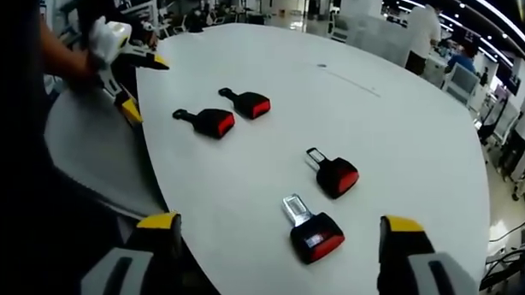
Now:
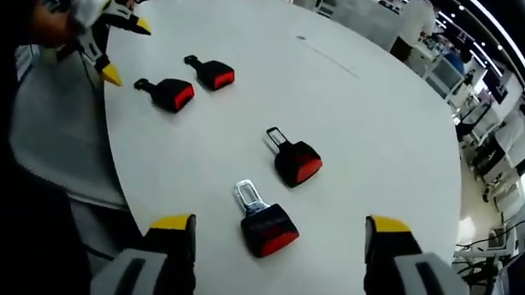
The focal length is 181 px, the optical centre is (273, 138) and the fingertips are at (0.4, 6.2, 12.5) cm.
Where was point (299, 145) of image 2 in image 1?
[337, 161]
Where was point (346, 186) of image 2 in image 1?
[382, 194]
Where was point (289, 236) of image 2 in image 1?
[335, 240]
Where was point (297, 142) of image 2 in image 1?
[334, 158]
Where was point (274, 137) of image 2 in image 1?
[314, 156]
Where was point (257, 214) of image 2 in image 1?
[305, 223]
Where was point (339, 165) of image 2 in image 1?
[374, 176]
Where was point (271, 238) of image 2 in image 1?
[318, 244]
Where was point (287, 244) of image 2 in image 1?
[334, 248]
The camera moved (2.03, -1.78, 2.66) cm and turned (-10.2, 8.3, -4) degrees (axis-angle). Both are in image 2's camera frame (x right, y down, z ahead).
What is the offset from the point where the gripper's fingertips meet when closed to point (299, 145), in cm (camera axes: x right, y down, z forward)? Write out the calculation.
Same point in image 1: (337, 161)
Lens distortion: too large to triangulate
Estimated depth ≈ 23.6 cm
Right of the camera = (x - centre x) × depth / focal length = (299 - 273) × 23.6 / 181 = 3.4 cm
Down from the camera = (y - centre y) × depth / focal length = (145 - 138) × 23.6 / 181 = 0.9 cm
Offset = (right, down, depth) - fingertips = (3.4, 0.9, 23.6) - (0.4, 6.2, 12.5) = (3.0, -5.3, 11.1) cm
Between the fingers? no
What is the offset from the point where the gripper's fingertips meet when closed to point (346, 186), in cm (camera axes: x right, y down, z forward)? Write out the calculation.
Same point in image 1: (382, 194)
Lens distortion: too large to triangulate
Estimated depth ≈ 24.0 cm
Right of the camera ≈ 10.6 cm
Down from the camera ≈ 7.0 cm
Offset = (right, down, depth) - fingertips = (10.6, 7.0, 24.0) - (0.4, 6.2, 12.5) = (10.2, 0.8, 11.5) cm
Between the fingers? no
